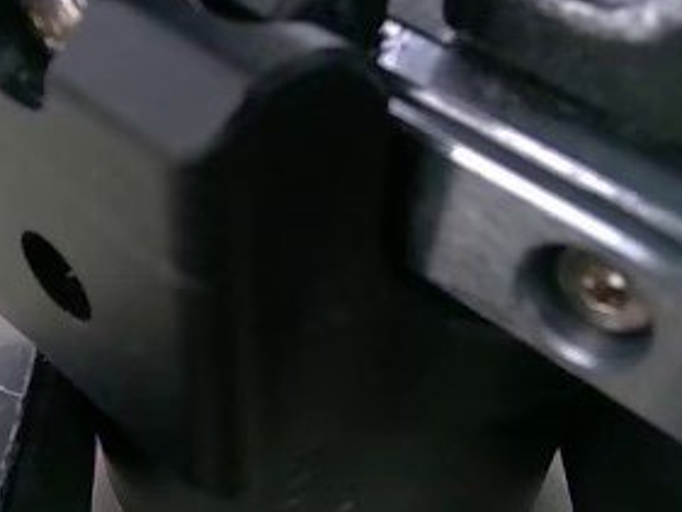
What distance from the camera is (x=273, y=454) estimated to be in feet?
0.182

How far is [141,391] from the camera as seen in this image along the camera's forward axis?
0.053m

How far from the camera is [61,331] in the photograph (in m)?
0.055

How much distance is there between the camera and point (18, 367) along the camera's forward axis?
0.223 ft

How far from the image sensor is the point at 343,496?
68mm

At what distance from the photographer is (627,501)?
7.5 centimetres

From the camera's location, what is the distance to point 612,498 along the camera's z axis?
77 mm

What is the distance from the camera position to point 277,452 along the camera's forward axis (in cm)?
5.6

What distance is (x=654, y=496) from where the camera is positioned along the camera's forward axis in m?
0.072
